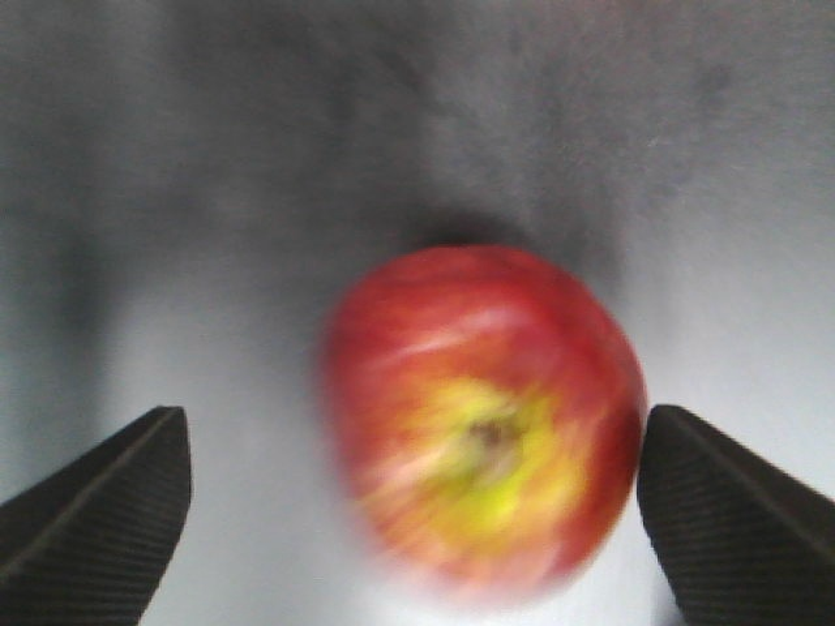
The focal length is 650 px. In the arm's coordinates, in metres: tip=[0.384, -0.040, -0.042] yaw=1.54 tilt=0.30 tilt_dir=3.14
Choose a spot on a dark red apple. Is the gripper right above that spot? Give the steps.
Dark red apple: at (485, 391)
Where the gripper would land: (419, 455)
Gap right in the picture ≈ 0.012 m
Gap up in the picture ≈ 0.013 m
Picture right, in the arm's axes = (cos(yaw), sin(yaw)) = (cos(1.54), sin(1.54)) = (0.031, 1.000)
Picture up, in the arm's axes = (-sin(yaw), cos(yaw)) = (-1.000, 0.031)
Move = gap right × picture right + gap up × picture up = 0.012 × (0.031, 1.000) + 0.013 × (-1.000, 0.031) = (-0.013, 0.012) m
Target = tip + move = (0.384, -0.040) + (-0.013, 0.012) = (0.371, -0.028) m
Distance to move = √((-0.013)² + 0.012²) = 0.018 m
Lined up (within 0.02 m)? 0.018 < 0.02, so yes
